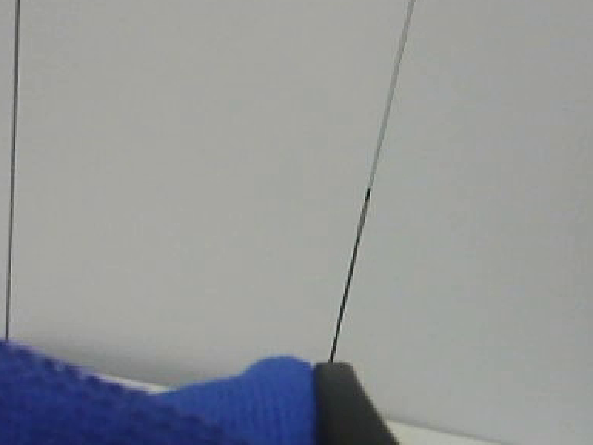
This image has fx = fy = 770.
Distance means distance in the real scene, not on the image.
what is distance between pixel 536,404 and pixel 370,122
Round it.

I get 39 cm.

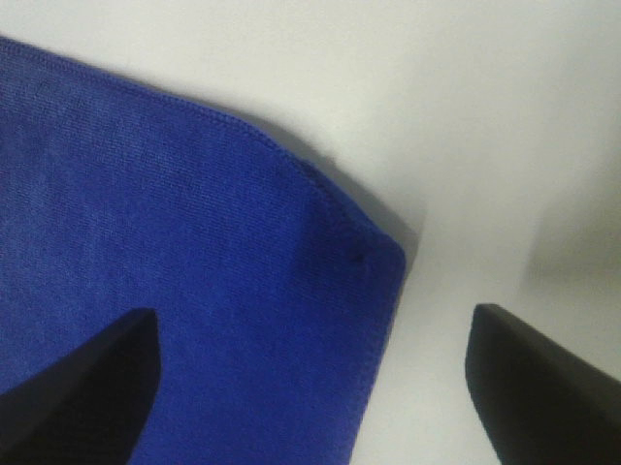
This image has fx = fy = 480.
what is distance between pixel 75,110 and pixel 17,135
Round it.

I get 3 cm.

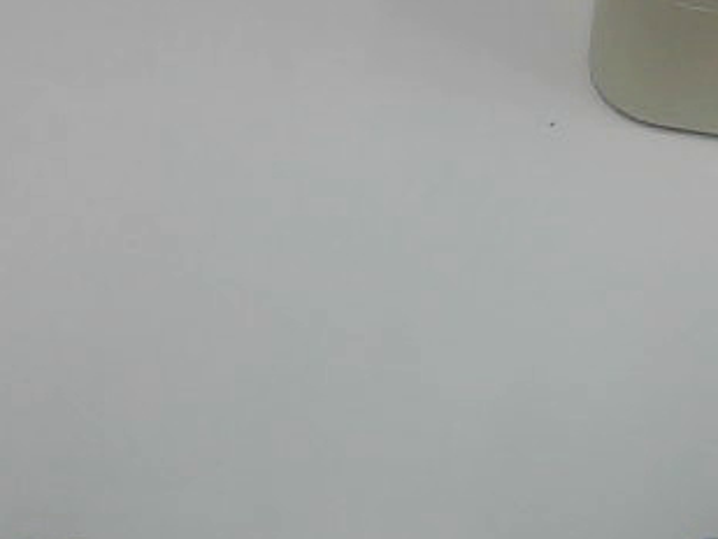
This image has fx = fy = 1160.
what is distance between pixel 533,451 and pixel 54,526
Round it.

I get 15 cm.

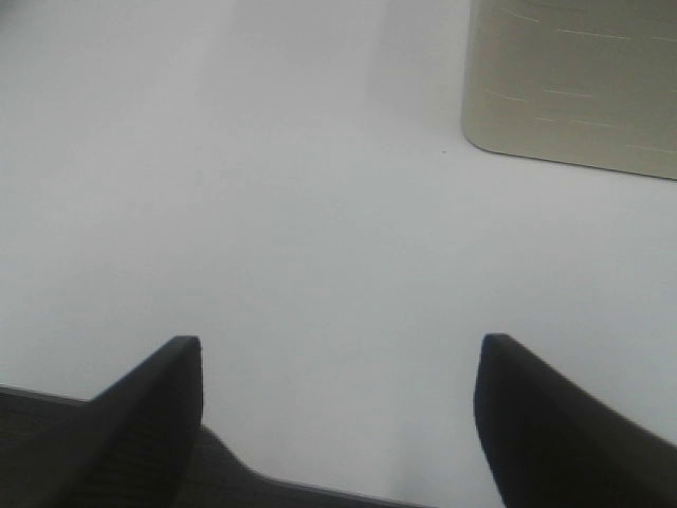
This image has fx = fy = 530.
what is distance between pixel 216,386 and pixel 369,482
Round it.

I get 11 cm.

